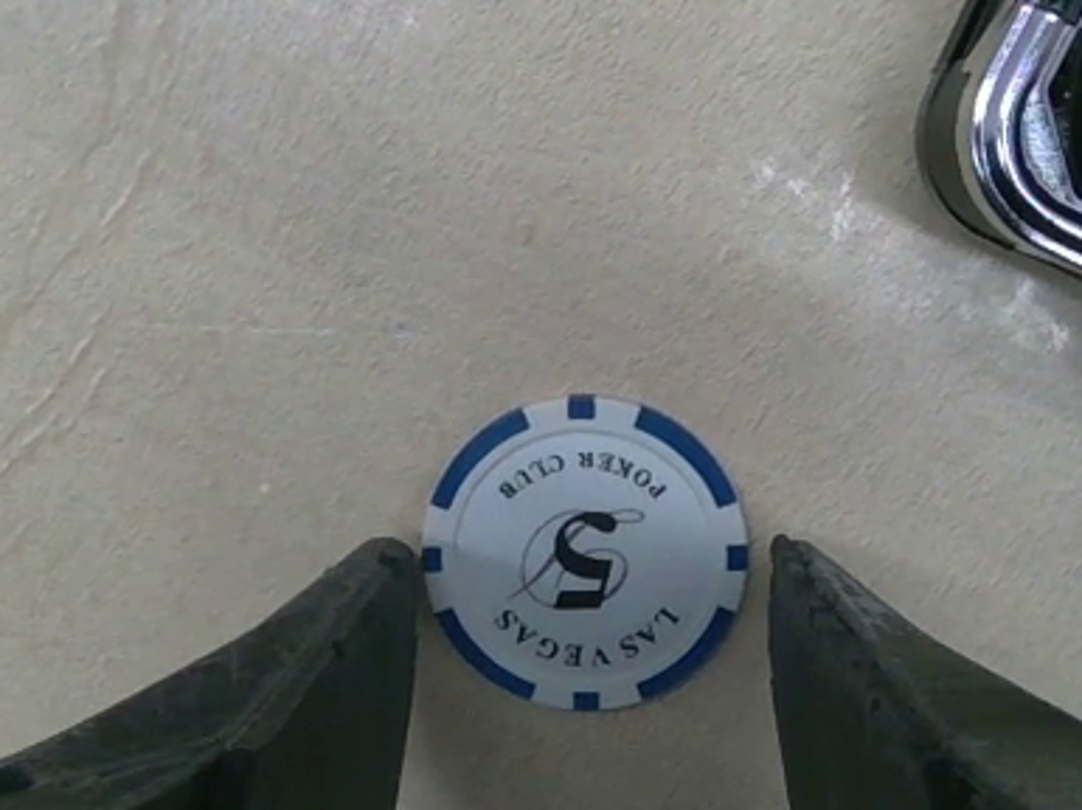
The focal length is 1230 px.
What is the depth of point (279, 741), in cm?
8.4
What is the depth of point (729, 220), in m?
0.15
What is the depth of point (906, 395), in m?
0.15
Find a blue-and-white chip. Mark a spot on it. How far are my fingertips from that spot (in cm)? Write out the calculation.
Where the fingertips would meet: pixel (591, 582), depth ≈ 14.8 cm
Blue-and-white chip: pixel (588, 532), depth ≈ 15.0 cm
Forward = object depth − fingertip depth = 15.0 − 14.8 = 0.2 cm
Right of the fingertips ≈ 0.0 cm
Down from the fingertips ≈ -0.6 cm
Distance = √(forward² + right² + down²) = √(0.2² + 0.0² + (-0.6)²) = 0.6 cm
